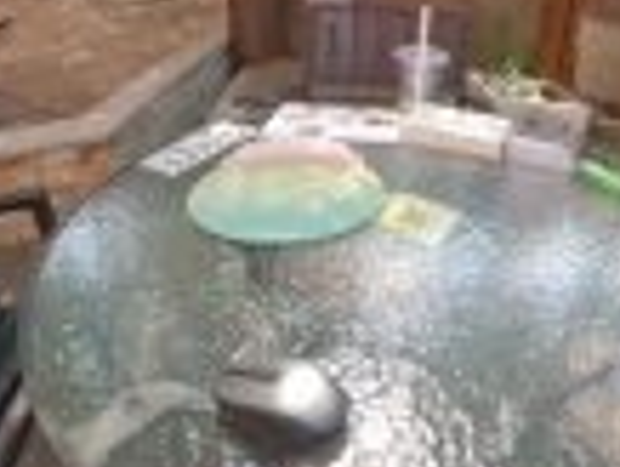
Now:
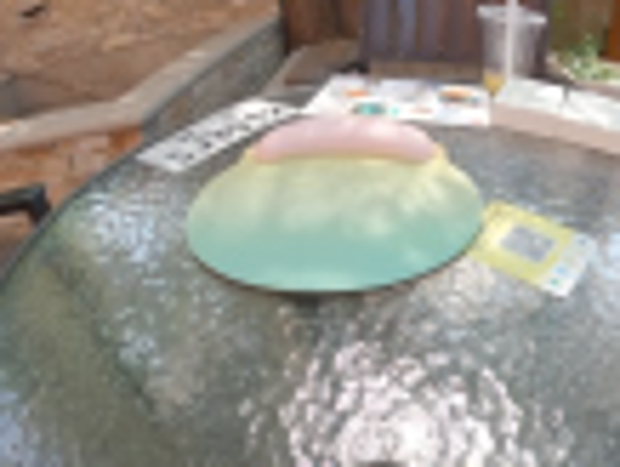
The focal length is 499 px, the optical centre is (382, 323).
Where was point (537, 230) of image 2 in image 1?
[421, 207]
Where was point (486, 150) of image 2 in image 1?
[393, 158]
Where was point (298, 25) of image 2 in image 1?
[245, 47]
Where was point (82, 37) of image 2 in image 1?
[42, 53]
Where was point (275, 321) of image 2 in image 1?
[253, 260]
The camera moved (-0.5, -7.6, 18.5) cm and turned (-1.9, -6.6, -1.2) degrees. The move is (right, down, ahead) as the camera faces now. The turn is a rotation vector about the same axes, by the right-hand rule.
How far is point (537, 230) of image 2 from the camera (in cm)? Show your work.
Match in image 1: (421, 207)
Lens distortion: too large to triangulate
Depth by eye ≈ 35.5 cm
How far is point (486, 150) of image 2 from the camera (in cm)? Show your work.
Match in image 1: (393, 158)
Lens distortion: too large to triangulate
Depth by eye ≈ 45.3 cm
